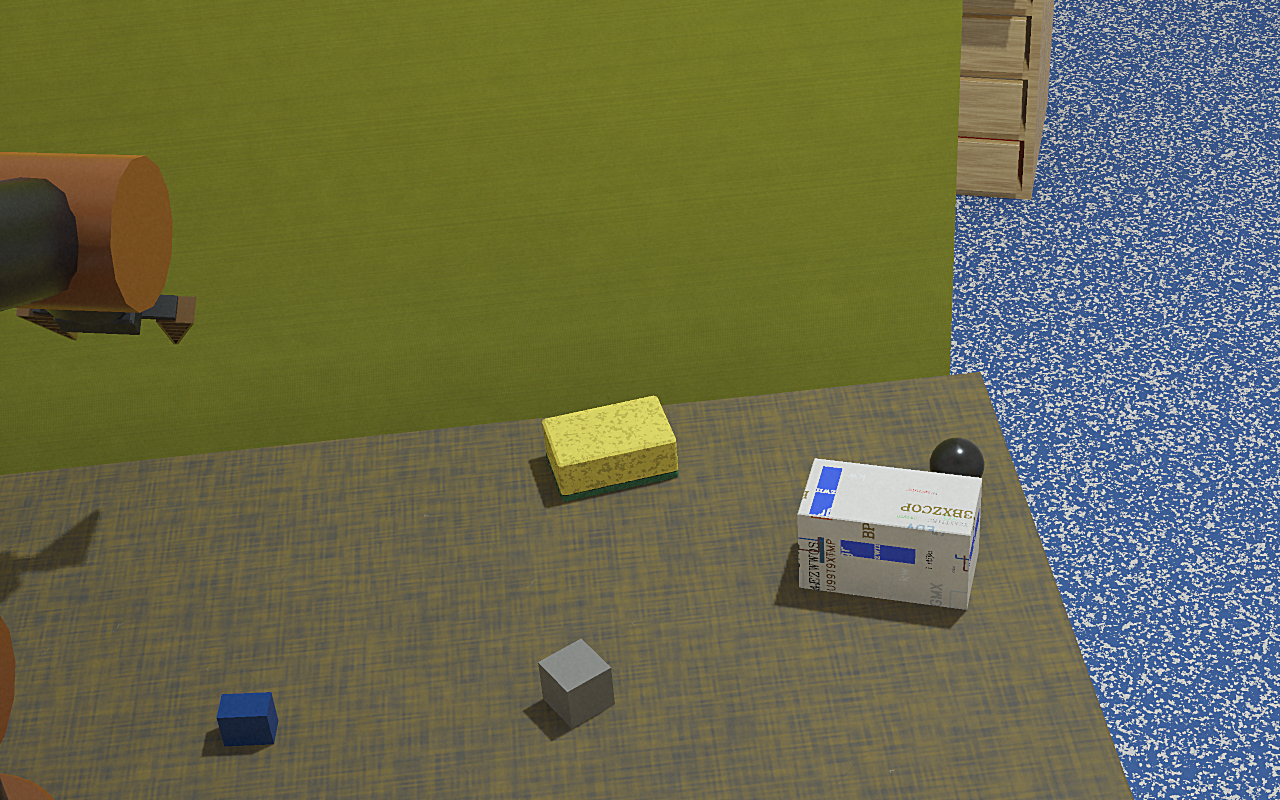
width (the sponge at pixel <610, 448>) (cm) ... 7
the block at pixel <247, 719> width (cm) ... 4
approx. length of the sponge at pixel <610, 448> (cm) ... 10
